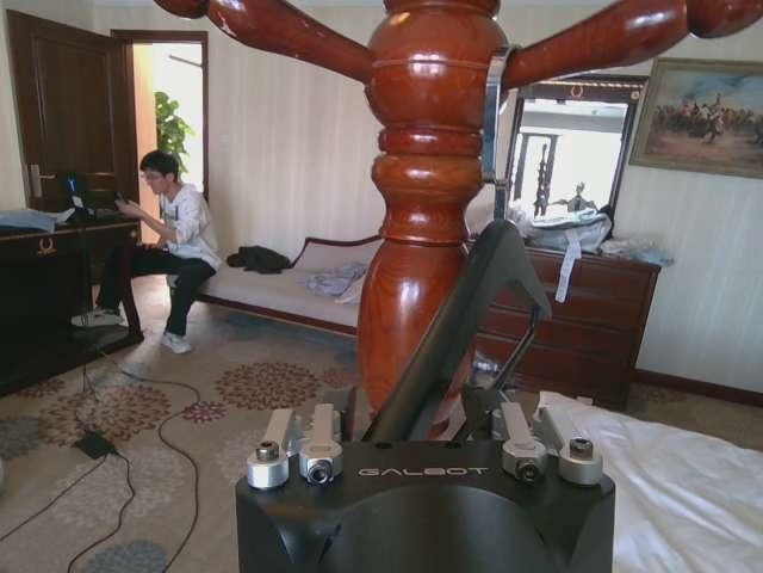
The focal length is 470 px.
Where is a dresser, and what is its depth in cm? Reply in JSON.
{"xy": [45, 267], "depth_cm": 258.2}
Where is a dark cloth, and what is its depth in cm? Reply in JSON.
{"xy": [260, 259], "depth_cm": 366.7}
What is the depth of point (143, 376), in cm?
263.2
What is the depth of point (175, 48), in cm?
381.0
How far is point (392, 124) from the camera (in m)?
0.280
